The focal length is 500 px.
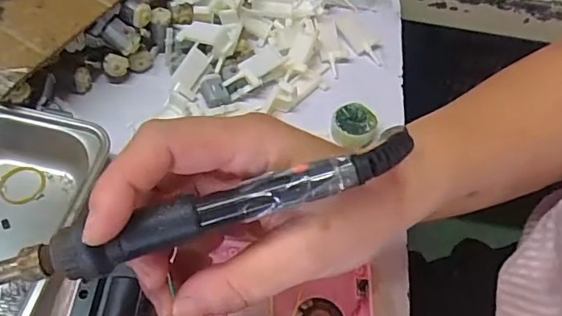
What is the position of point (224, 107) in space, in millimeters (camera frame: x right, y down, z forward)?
(-44, -40, 388)

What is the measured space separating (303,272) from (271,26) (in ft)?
0.967

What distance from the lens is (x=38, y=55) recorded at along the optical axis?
334 mm

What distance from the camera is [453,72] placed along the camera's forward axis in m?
0.573

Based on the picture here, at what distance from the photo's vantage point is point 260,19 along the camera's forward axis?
441 mm

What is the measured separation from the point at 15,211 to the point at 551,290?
13.45 inches

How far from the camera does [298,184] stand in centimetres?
18.7

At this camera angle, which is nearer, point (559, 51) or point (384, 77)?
point (559, 51)

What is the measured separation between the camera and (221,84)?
393 millimetres

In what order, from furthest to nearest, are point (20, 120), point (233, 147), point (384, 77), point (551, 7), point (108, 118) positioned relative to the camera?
point (551, 7)
point (384, 77)
point (108, 118)
point (20, 120)
point (233, 147)

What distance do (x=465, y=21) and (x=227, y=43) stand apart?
276 mm

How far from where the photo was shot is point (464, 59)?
0.562m

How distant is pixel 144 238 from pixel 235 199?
0.036 m

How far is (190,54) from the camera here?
40.3 centimetres

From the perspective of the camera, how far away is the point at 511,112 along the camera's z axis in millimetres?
305

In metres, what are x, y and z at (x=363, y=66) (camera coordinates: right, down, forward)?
(0.073, -0.081, 0.445)

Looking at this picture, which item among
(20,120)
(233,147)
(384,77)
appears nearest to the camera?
(233,147)

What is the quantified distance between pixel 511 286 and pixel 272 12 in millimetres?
283

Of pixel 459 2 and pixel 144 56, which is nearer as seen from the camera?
pixel 144 56

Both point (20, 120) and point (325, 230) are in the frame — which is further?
point (20, 120)

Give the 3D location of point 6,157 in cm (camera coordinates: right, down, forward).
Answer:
(-19.2, 0.0, 34.0)

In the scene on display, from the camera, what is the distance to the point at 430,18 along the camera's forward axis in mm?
529
